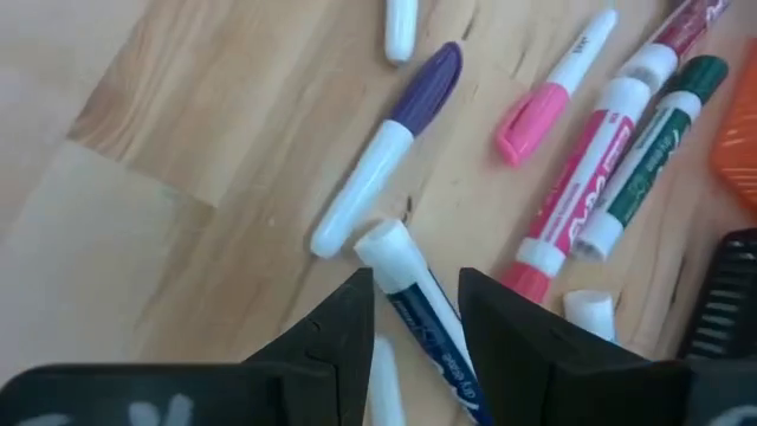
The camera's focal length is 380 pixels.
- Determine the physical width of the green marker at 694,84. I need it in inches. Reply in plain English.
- The green marker at 694,84 measures 0.6 in across.
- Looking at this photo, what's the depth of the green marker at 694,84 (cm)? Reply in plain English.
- The depth of the green marker at 694,84 is 17.6 cm.
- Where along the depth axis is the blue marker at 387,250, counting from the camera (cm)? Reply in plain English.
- Relative to the camera, the blue marker at 387,250 sits at a depth of 12.1 cm.
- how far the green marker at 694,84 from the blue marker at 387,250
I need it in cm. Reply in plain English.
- A straight line from the green marker at 694,84 to the blue marker at 387,250 would be 17.0 cm long.
